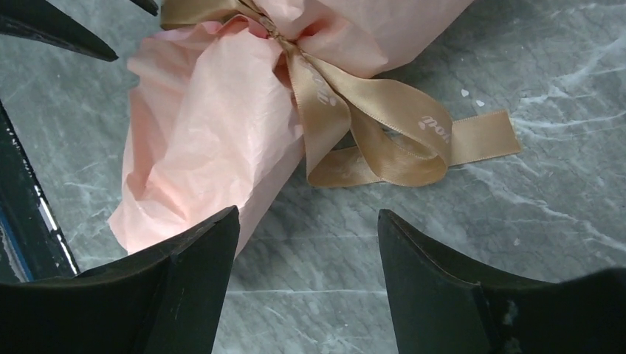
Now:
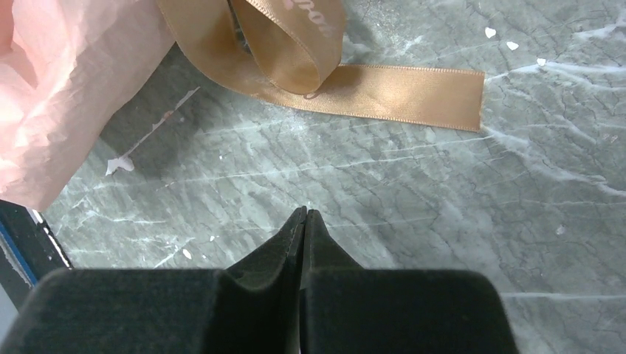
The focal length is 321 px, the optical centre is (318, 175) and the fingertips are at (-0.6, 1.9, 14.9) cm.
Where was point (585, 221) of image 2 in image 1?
[534, 235]
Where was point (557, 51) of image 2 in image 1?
[511, 110]
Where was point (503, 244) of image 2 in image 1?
[475, 253]
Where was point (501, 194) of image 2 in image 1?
[473, 212]
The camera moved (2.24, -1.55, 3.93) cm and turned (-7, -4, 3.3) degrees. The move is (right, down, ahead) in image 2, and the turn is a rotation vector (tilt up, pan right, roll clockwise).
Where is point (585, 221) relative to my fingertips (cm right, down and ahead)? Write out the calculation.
Match in image 1: (534, 235)
Lens distortion: small
With the camera's turn undone = (534, 235) rotated by (7, 4, -3.3) degrees = (567, 184)
Disparity in y = 184 − 221 = -37 px
Pixels from centre = 184 − 175 = 9 px
Depth = (focal length × move down − pixels from centre × move ahead) / disparity = (321 × (-1.55) − 9 × 3.93) / (-37) = (-497.55 − 35.37) / (-37) = -532.92 / (-37) = 14.4 cm
Right of the camera = (x − centre x) × depth / focal length = (585 − 318) × 14.4 / 321 = 12.0 cm
Down from the camera = (y − centre y) × depth / focal length = (221 − 175) × 14.4 / 321 = 2.1 cm
Offset = (right, down, depth) − fingertips = (12.0, 2.1, 14.4) − (-0.6, 1.9, 14.9) = (12.6, 0.2, -0.5) cm
Between the fingers? no
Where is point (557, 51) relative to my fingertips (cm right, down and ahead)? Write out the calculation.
Match in image 1: (511, 110)
Lens distortion: small, but the point shifts too little to triangulate reliably
Depth ≈ 13.0 cm
Right of the camera = (x − centre x) × depth / focal length = (557 − 318) × 13.0 / 321 = 9.7 cm
Down from the camera = (y − centre y) × depth / focal length = (51 − 175) × 13.0 / 321 = -5.0 cm
Offset = (right, down, depth) − fingertips = (9.7, -5.0, 13.0) − (-0.6, 1.9, 14.9) = (10.3, -6.9, -1.9) cm
Between the fingers? no
